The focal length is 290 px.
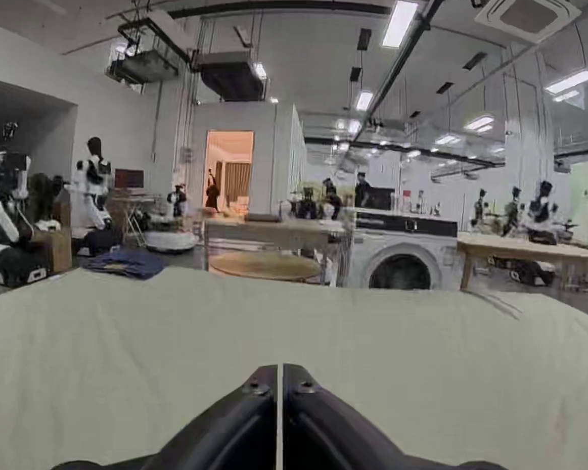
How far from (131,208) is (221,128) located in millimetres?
3057

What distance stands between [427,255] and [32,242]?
320.0 cm

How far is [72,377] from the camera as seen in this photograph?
325 mm

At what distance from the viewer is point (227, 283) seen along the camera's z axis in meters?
0.962

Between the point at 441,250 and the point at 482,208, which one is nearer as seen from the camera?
the point at 441,250

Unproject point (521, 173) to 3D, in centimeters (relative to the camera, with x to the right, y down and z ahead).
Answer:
(512.8, -138.8, 512.9)

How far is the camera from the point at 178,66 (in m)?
5.328

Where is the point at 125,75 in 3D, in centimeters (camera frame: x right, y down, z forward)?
(-342.7, -336.2, 470.0)

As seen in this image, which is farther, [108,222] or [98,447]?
[108,222]

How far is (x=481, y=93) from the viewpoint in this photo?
20.904ft

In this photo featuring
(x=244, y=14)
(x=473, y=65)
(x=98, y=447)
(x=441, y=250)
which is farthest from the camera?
(x=473, y=65)

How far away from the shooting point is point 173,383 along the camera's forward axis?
38.1 cm

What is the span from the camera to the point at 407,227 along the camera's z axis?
140.3 cm

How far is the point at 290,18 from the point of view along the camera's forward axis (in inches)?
216.87

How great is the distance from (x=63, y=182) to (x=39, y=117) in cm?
209.8

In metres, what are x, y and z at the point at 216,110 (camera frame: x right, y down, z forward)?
(-1.780, -2.910, 6.162)

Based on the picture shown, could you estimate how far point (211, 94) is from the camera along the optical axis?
644.1 cm

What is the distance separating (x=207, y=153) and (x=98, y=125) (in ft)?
8.814

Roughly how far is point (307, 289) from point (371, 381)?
0.541m

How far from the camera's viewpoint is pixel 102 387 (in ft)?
1.074

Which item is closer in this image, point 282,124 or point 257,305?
point 257,305

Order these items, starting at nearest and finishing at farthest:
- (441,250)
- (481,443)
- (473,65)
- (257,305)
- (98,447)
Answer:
(98,447) → (481,443) → (257,305) → (441,250) → (473,65)

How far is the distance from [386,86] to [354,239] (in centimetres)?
595.0
